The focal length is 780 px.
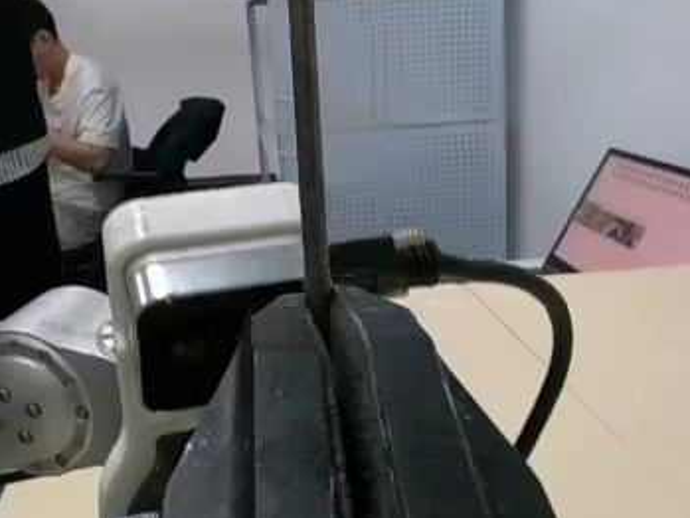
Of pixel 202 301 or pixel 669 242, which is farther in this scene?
pixel 669 242

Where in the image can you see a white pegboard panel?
(380, 8)

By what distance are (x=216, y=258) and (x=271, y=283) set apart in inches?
0.51

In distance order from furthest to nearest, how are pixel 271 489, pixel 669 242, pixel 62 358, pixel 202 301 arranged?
pixel 669 242
pixel 62 358
pixel 202 301
pixel 271 489

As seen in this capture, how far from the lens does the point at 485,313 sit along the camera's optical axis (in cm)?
70.0

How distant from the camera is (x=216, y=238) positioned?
0.16 metres

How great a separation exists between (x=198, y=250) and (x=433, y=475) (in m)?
0.10

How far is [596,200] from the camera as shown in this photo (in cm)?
129.1

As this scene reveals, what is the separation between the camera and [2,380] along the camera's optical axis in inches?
10.15

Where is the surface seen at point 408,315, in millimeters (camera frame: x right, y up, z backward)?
(7, -6, -86)

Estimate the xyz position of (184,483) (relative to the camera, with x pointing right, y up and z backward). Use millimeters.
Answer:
(-14, -19, -66)

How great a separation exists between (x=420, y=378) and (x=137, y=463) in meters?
0.11

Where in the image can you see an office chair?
(172,135)

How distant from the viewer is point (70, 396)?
0.857 ft

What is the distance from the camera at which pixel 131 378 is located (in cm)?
15.2

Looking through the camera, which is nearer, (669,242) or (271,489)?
(271,489)

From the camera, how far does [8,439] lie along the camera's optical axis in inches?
10.43

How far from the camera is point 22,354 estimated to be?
257 millimetres
